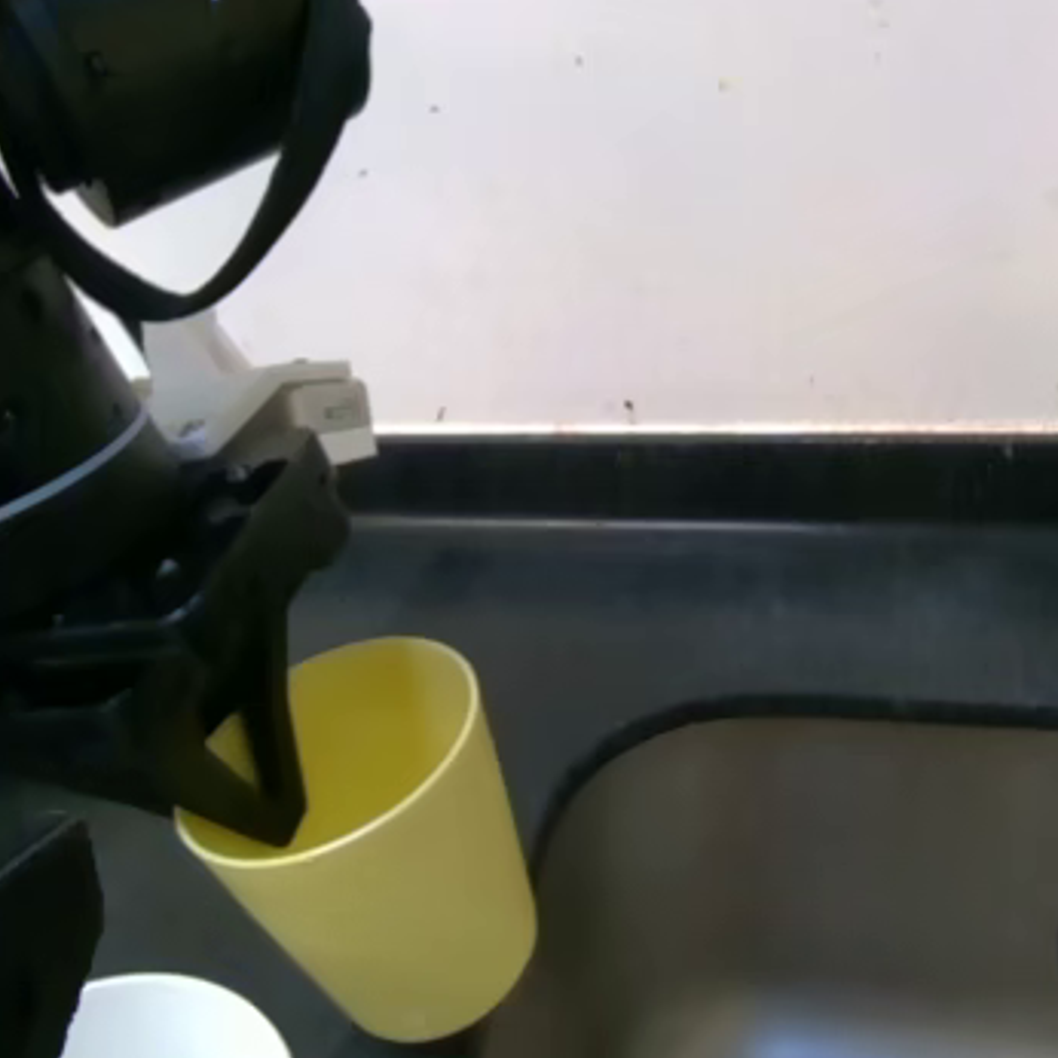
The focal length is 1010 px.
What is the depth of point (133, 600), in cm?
19.3
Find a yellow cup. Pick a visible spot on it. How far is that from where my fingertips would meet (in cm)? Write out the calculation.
Where the fingertips would meet: pixel (594, 846), depth ≈ 9.9 cm
Yellow cup: pixel (383, 851), depth ≈ 21.1 cm
Ahead = object depth − fingertip depth = 21.1 − 9.9 = 11.2 cm
Right of the fingertips ≈ -4.4 cm
Down from the fingertips ≈ 3.6 cm
Distance = √(ahead² + right² + down²) = √(11.2² + (-4.4)² + 3.6²) = 12.6 cm
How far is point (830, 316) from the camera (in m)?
0.481
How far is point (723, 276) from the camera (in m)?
0.482
